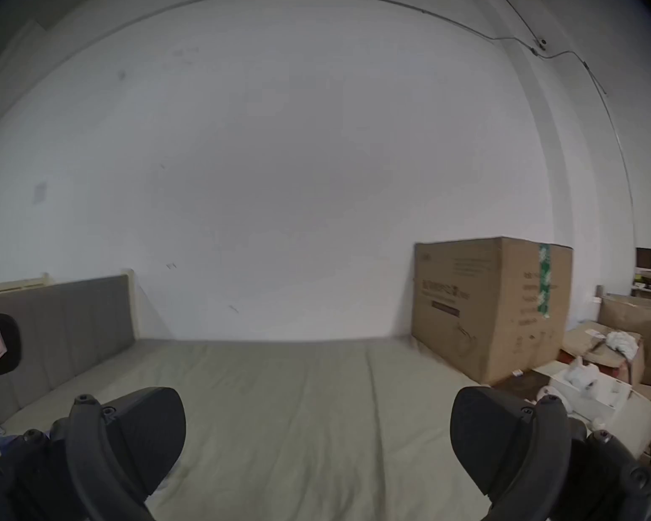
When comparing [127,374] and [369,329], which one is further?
[369,329]

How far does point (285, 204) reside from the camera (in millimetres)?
1126

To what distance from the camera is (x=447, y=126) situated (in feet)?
3.954

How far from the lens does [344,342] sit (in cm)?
112.2

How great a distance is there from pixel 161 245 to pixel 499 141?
2.175 m

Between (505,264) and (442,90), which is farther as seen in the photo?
(442,90)

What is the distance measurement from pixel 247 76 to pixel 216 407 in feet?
5.201

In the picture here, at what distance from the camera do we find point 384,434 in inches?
17.81

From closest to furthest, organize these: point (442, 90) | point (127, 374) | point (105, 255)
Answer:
point (127, 374) → point (105, 255) → point (442, 90)

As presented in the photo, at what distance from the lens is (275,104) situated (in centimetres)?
110.5

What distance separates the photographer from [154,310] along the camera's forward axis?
103.4 centimetres

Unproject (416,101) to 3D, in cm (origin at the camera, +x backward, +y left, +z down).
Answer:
(-118.3, -55.4, -96.3)

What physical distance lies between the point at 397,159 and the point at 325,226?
1.777 feet

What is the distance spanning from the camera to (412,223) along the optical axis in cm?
120.8

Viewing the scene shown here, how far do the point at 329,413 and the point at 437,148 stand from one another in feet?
4.595

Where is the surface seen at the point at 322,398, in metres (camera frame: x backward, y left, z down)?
(-0.620, 0.007, 0.400)

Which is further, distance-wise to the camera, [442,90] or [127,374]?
[442,90]

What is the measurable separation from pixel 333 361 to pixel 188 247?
87.2 cm

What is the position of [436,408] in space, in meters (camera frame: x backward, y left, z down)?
(-0.533, -0.315, 0.403)

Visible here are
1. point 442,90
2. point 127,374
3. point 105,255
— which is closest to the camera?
point 127,374

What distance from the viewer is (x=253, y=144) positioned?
1.098 meters

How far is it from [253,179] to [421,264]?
0.936 m

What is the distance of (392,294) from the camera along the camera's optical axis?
1206 millimetres
